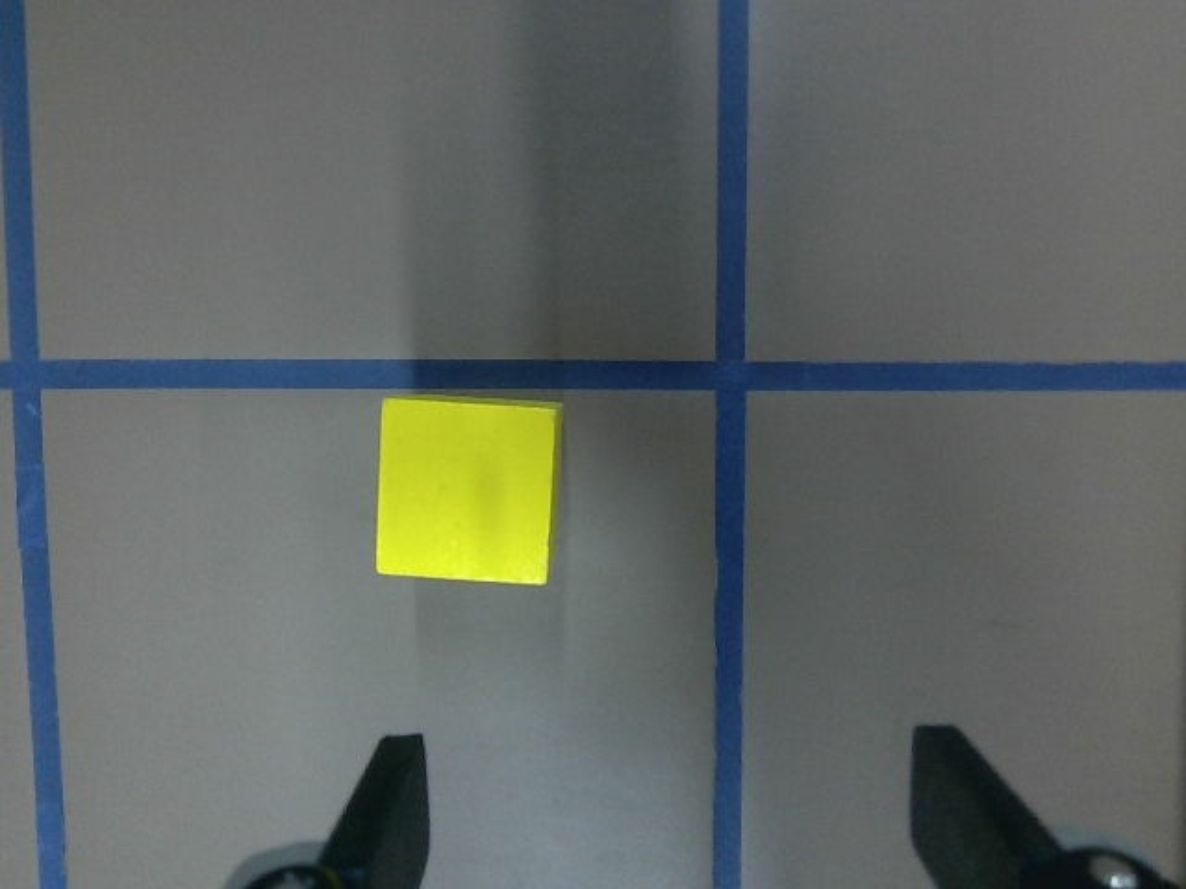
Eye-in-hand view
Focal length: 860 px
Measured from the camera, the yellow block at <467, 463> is 24.4 cm away.
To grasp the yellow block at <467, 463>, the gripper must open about 5.0 cm.
